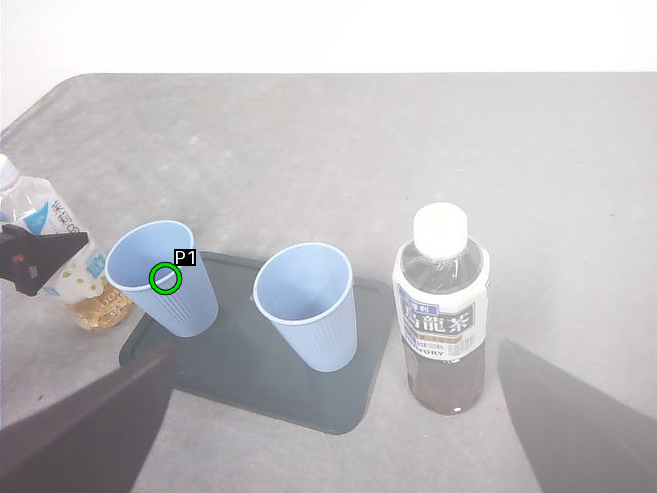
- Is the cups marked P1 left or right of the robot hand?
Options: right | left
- left
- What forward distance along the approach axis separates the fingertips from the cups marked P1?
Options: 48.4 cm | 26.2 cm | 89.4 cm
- 26.2 cm
